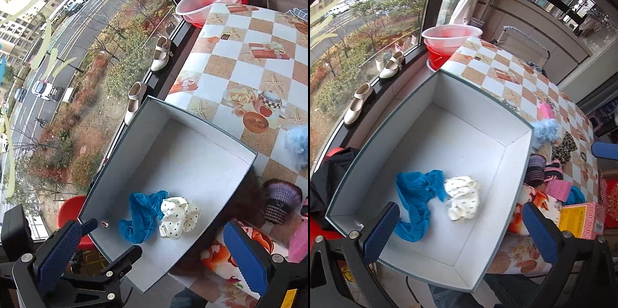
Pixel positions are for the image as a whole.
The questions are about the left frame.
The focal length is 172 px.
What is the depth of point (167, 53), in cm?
77.5
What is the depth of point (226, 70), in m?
0.307
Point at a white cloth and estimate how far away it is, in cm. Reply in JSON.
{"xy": [179, 217], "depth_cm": 28.1}
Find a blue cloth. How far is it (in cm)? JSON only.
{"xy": [141, 218], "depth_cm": 34.0}
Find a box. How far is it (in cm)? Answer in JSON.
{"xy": [119, 160], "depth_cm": 32.5}
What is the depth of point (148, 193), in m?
0.369
